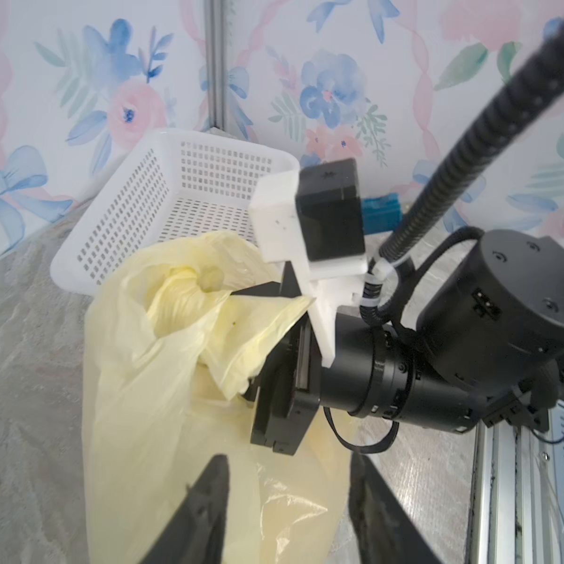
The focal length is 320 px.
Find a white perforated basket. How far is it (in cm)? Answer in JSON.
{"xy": [180, 189], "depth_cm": 59.4}
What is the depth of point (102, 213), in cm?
41.6
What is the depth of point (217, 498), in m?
0.076
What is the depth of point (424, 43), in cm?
54.7
